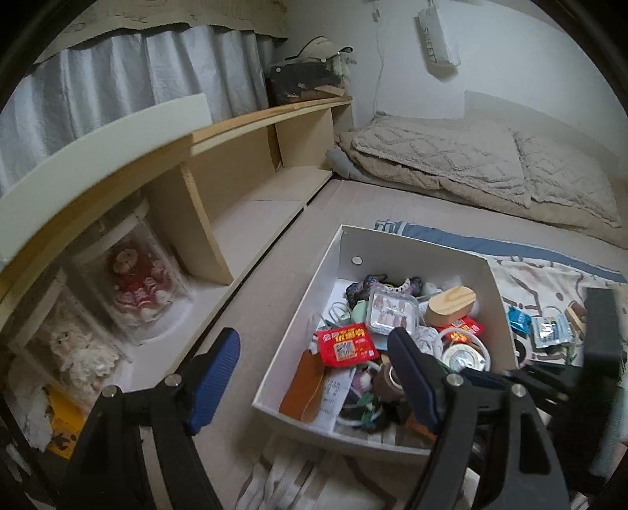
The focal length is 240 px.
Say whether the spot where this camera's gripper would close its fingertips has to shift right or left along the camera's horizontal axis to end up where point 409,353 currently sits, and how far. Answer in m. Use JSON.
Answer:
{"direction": "right", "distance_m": 0.040}

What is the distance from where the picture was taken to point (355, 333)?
0.291 metres

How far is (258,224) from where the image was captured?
0.614m

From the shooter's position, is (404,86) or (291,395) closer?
(291,395)

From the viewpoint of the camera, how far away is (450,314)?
282 mm

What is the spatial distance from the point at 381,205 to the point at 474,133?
0.568 m

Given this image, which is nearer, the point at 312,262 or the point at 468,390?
the point at 468,390

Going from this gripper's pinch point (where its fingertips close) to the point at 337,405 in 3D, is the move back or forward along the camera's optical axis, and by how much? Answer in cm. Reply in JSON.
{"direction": "forward", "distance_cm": 10.3}

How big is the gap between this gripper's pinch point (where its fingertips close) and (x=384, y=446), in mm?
117

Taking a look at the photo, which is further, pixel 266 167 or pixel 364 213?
pixel 266 167

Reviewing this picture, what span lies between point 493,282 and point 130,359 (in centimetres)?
61.2

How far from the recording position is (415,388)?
76mm

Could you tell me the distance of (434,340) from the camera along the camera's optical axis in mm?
249

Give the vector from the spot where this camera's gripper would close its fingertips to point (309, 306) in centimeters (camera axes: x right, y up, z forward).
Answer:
(-0.2, -1.0, 16.2)

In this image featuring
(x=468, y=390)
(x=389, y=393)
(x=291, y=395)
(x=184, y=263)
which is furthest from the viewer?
(x=184, y=263)

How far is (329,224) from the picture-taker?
0.624 metres

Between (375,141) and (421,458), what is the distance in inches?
34.34

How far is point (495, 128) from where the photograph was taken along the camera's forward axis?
2.212 feet

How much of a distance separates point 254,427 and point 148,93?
786mm

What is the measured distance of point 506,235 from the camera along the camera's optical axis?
0.540 meters

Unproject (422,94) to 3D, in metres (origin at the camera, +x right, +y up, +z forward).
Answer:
(0.516, 0.809, 0.813)

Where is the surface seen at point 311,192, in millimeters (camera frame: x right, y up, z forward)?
(-1, 243, 737)

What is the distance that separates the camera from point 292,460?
0.698ft

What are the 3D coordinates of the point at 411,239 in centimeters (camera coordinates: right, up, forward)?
(16.0, 4.7, 36.1)

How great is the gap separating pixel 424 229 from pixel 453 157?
378 millimetres

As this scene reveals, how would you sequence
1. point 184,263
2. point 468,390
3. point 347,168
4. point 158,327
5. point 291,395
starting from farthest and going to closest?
point 347,168
point 184,263
point 158,327
point 291,395
point 468,390

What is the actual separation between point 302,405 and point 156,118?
35.8 cm
